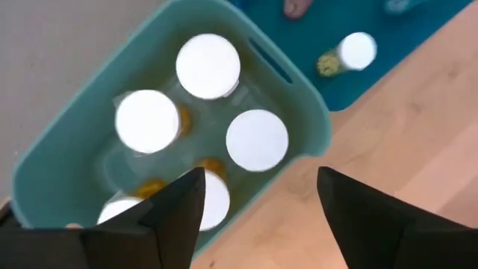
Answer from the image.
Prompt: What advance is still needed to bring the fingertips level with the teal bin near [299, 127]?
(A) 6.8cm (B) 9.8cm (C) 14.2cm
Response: (B)

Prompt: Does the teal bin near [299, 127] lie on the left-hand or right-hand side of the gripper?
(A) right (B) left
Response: (A)

